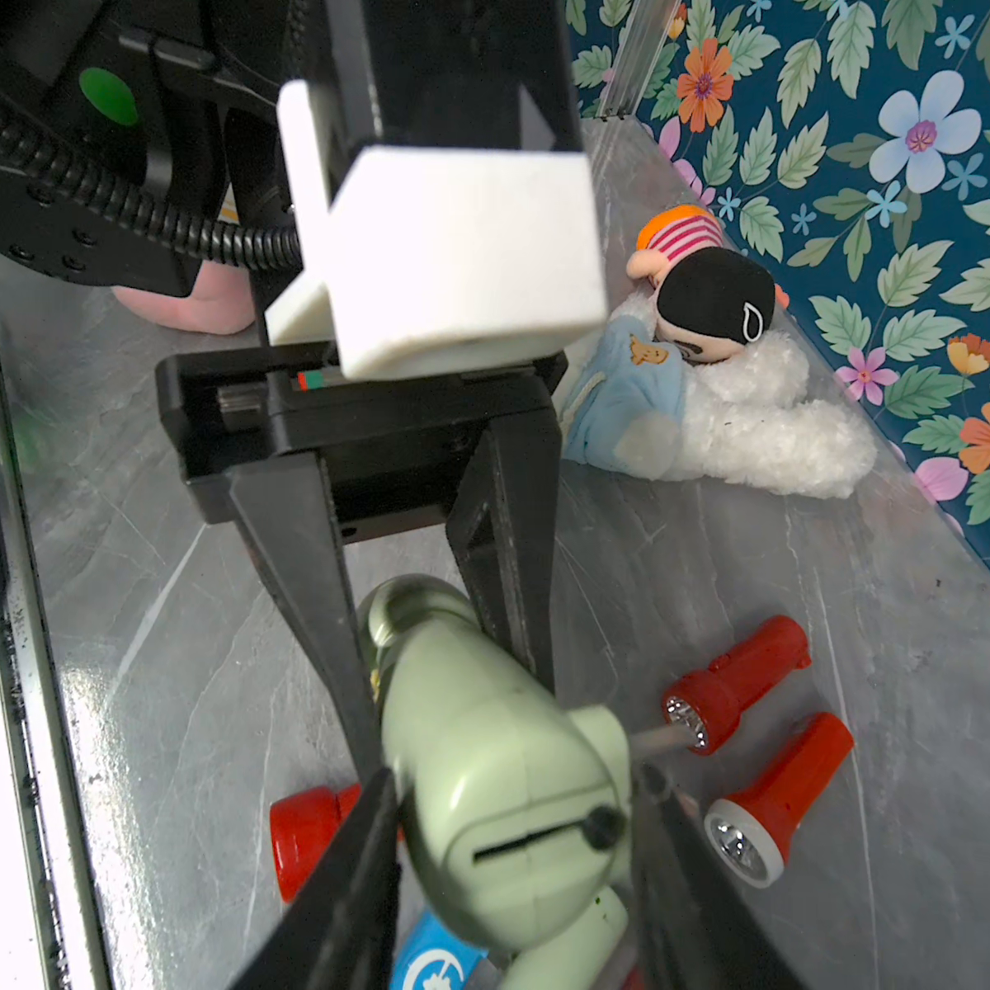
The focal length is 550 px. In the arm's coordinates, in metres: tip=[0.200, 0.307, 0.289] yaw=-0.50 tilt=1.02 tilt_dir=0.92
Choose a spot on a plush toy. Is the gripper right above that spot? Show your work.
Plush toy: at (685, 400)
Spot straight below the gripper: (394, 826)
Error right in the image ≈ 0.177 m
Error up in the image ≈ 0.250 m
Image right, in the arm's axes = (cos(yaw), sin(yaw)) = (cos(-0.50), sin(-0.50)) = (0.878, -0.479)
Image up, in the arm's axes = (-sin(yaw), cos(yaw)) = (0.479, 0.878)
Move = error right * image right + error up * image up = 0.177 * (0.878, -0.479) + 0.250 * (0.479, 0.878) = (0.275, 0.135) m
Target = tip + move = (0.200, 0.307) + (0.275, 0.135) = (0.475, 0.442) m
Distance to move = sqrt(0.275^2 + 0.135^2) = 0.306 m
Lined up (within 0.02 m)? 0.306 >= 0.02, so no
